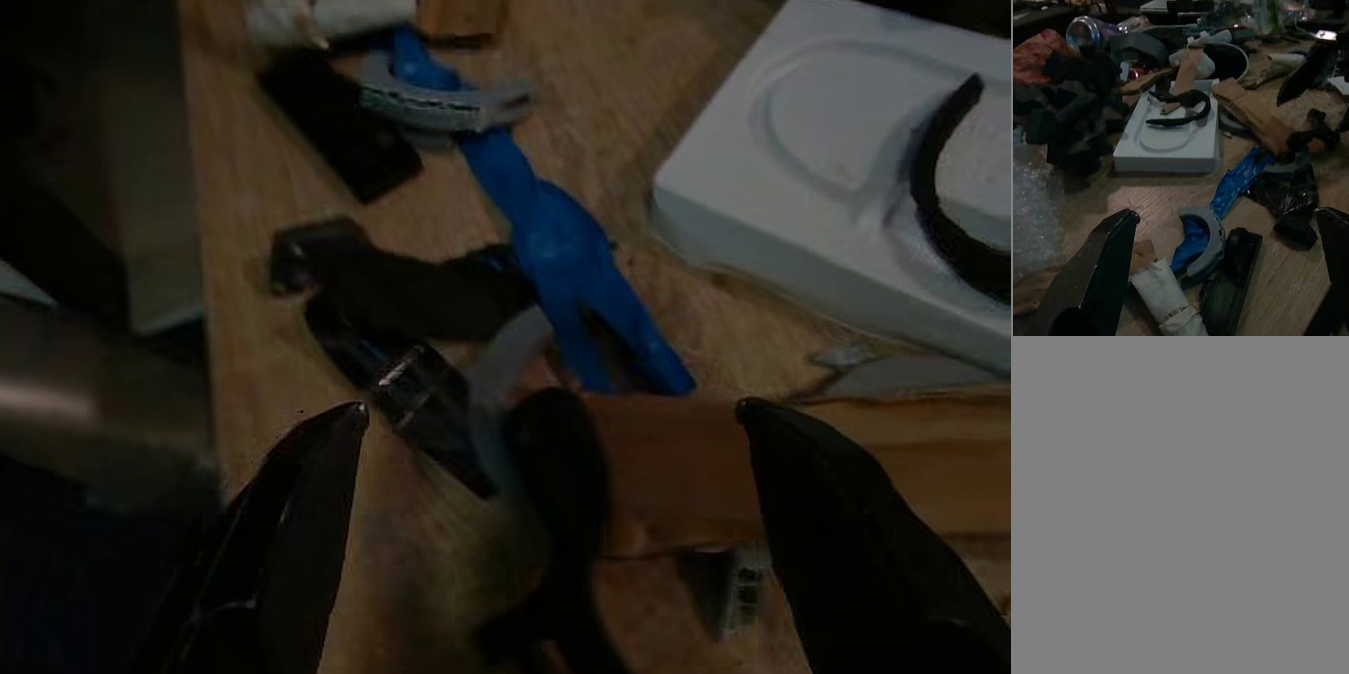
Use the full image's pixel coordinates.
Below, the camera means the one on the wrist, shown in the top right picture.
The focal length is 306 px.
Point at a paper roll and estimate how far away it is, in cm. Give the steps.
Location: (1171, 304)
Edges: (1157, 322), (1189, 304)
Span in pixels = √((1189 − 1157)² + (322 − 304)²) = 37 px
True span ≈ 2.3 cm
Distance = focal length × true span / span in pixels = 306 × 2.3 / 37 = 19.0 cm
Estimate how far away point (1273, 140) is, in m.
0.328
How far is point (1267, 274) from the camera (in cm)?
22.4
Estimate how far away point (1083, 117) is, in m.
0.331
